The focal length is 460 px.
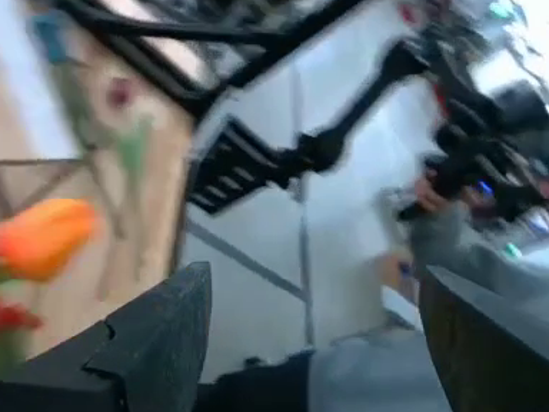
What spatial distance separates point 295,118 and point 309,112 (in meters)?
0.262

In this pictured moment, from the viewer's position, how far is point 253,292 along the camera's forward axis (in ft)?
7.202

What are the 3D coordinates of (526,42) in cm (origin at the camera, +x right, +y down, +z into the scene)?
(240.7, -156.0, 435.6)

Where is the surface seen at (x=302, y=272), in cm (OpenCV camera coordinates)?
(15.8, 37.6, 261.5)

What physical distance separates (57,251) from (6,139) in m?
0.228

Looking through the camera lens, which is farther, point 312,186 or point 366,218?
point 366,218

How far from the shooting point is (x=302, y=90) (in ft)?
11.679

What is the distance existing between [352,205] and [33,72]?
10.681ft

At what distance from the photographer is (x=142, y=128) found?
74.8 cm

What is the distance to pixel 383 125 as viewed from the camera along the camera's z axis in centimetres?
504.3

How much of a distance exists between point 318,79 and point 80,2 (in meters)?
3.350

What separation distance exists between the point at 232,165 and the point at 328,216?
7.392 feet

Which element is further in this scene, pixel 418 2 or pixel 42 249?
pixel 418 2

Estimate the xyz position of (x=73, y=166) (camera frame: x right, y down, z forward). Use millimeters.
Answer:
(-265, -52, 612)

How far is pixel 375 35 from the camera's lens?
542.8 cm

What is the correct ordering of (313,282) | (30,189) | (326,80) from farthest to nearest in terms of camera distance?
(326,80)
(313,282)
(30,189)

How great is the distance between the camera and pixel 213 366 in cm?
179.3

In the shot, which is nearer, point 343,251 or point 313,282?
point 313,282

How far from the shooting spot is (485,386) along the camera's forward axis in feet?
0.265

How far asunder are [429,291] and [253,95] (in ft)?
9.565

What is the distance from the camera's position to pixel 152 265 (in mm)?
648

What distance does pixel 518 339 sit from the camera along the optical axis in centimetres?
7.1

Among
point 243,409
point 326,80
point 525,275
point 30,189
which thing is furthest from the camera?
point 326,80
